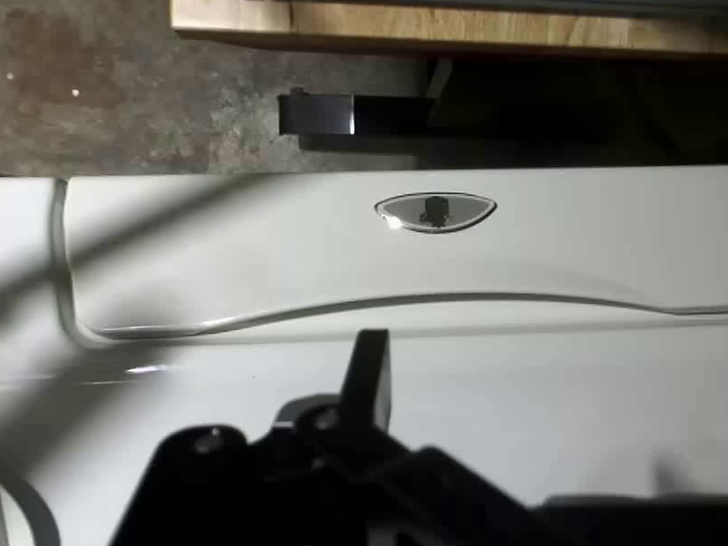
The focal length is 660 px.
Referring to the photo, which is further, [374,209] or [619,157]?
[619,157]

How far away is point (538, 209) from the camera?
1.618 feet

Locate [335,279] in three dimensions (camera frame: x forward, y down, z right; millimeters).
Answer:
(490, 5, -19)

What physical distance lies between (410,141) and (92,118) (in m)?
0.60

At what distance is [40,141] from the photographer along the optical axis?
132.9 cm

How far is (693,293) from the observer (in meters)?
0.47

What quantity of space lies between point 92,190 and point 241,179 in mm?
112

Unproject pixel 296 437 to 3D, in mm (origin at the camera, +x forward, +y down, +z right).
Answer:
(115, 28, -11)

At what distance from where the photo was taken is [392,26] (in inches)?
24.40

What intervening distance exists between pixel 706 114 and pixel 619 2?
79.0cm

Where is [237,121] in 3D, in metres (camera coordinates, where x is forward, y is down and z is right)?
(1.314, -0.289, -0.237)

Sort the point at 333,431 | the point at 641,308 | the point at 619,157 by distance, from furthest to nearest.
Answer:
the point at 619,157
the point at 641,308
the point at 333,431

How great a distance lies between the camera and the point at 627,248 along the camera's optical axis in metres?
0.48

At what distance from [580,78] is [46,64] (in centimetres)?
100.3

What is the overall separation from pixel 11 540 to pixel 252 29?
1.473 feet

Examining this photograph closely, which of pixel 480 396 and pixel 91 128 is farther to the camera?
pixel 91 128

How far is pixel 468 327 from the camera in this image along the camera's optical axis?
1.578 feet

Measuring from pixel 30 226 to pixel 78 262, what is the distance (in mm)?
49

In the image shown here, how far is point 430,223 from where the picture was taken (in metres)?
0.50

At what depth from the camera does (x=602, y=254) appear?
482 mm

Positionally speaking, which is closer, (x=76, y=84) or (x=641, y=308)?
(x=641, y=308)

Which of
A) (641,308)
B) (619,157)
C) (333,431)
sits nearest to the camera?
(333,431)

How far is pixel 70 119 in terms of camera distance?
132.5 cm
